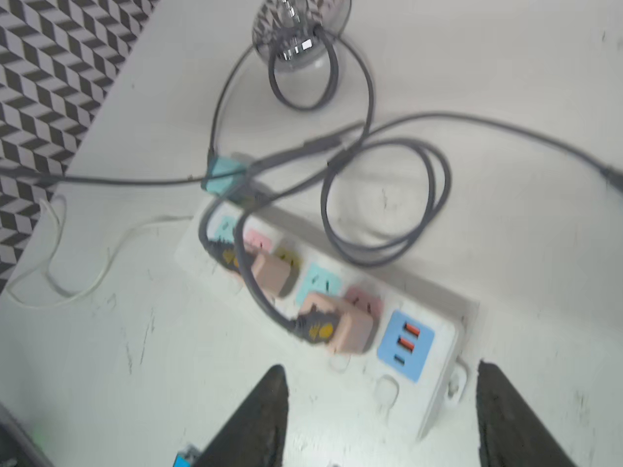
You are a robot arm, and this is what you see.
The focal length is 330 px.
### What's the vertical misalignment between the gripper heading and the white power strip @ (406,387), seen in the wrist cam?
11.7 centimetres down

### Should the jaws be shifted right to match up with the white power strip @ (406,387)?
yes

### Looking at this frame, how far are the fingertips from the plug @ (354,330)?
12.8 centimetres

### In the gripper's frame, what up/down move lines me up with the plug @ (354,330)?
8.6 centimetres down

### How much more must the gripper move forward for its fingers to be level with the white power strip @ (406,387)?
7.9 centimetres

